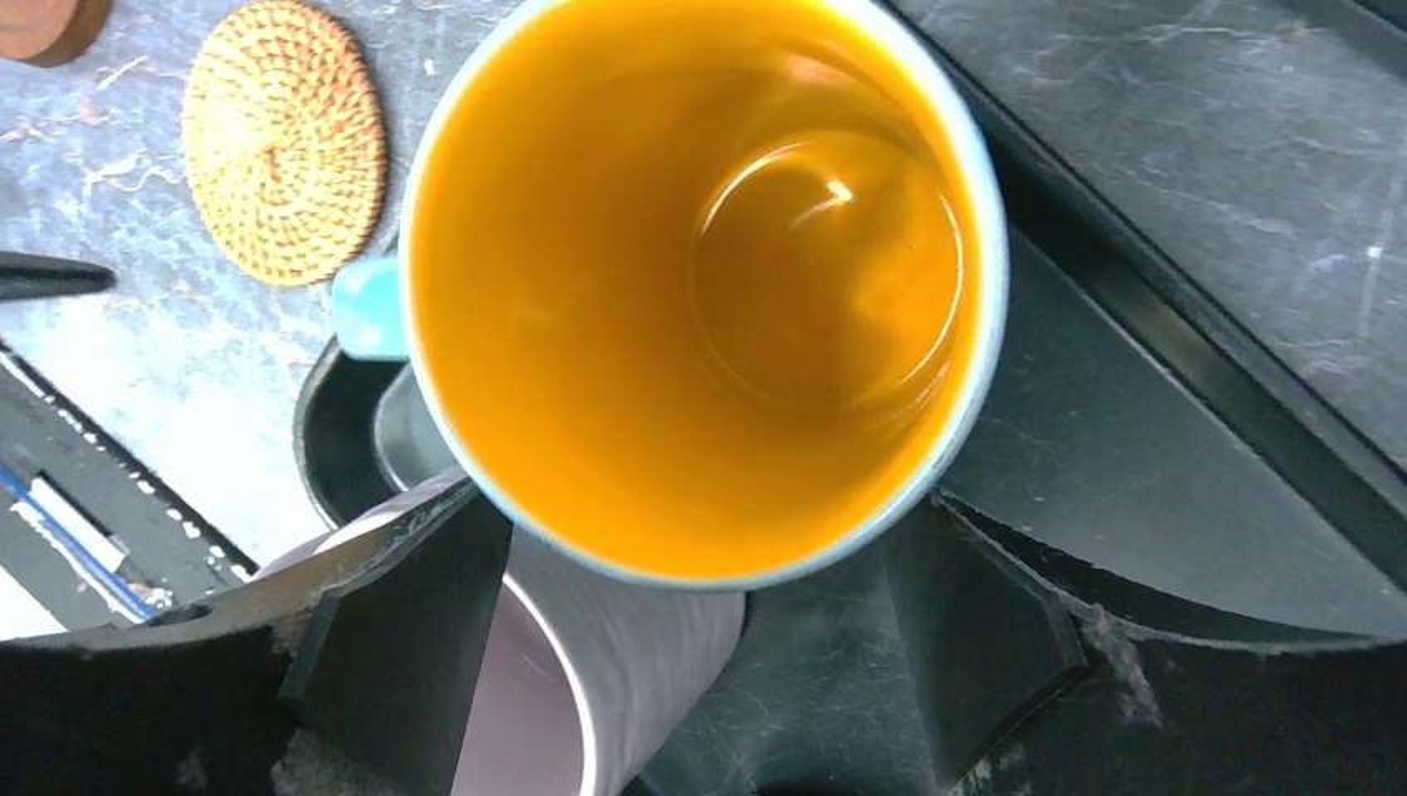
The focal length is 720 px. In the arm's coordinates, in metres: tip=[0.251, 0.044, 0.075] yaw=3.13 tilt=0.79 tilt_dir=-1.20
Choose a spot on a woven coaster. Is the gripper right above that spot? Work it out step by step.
Woven coaster: at (281, 115)
Spot straight below the gripper: (775, 421)
Error right in the picture ≈ -0.181 m
Error up in the picture ≈ 0.099 m
Picture right, in the arm's axes = (cos(yaw), sin(yaw)) = (cos(3.13), sin(3.13)) = (-1.000, 0.012)
Picture up, in the arm's axes = (-sin(yaw), cos(yaw)) = (-0.012, -1.000)
Move = error right × picture right + error up × picture up = -0.181 × (-1.000, 0.012) + 0.099 × (-0.012, -1.000) = (0.180, -0.101) m
Goal = tip + move = (0.251, 0.044) + (0.180, -0.101) = (0.431, -0.057) m
Length of the move = √(0.180² + (-0.101)²) = 0.206 m
Lined up (within 0.02 m)? 0.206 ≥ 0.02, so no
